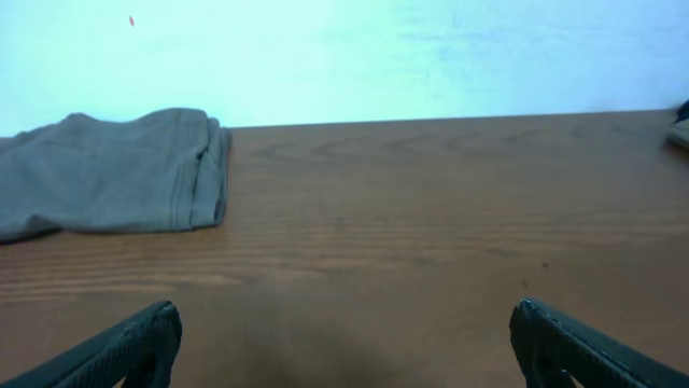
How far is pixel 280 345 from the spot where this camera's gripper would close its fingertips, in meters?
0.198

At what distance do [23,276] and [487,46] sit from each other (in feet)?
2.141

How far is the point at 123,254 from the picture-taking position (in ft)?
1.132

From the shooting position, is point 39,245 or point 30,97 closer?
point 39,245

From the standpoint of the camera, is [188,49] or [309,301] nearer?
[309,301]

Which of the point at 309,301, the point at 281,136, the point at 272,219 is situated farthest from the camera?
the point at 281,136

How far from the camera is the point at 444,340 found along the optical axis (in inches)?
10.79

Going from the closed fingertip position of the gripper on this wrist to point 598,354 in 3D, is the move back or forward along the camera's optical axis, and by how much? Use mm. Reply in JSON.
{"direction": "back", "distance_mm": 29}

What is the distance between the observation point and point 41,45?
0.470 meters

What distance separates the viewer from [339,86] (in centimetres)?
55.7

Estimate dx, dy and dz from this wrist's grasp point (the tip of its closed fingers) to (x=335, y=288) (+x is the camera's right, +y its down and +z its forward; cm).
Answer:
(-1.0, 5.0, 22.0)

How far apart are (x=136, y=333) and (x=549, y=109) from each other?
72.0 cm

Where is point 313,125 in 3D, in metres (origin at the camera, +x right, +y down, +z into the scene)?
(-0.057, -0.117, 0.594)

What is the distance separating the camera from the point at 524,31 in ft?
1.803

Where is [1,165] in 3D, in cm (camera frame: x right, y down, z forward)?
(-39.7, -3.4, 39.8)

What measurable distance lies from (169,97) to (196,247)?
0.291 m

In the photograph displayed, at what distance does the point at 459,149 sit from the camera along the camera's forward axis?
1.763 ft

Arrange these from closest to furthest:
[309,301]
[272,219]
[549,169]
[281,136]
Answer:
[309,301] < [272,219] < [549,169] < [281,136]

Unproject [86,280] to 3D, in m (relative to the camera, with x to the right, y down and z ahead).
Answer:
(-0.240, 0.079, 0.318)

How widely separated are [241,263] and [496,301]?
23.7cm

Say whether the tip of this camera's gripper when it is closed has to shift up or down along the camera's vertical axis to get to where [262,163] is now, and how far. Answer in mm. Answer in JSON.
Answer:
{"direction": "up", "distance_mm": 78}

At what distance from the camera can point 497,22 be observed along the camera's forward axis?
536mm

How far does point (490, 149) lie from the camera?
0.540 meters

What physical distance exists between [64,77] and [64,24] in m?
0.074

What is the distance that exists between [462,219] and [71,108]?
0.581m

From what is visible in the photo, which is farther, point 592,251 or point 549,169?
point 549,169

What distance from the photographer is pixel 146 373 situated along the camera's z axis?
3.25 inches
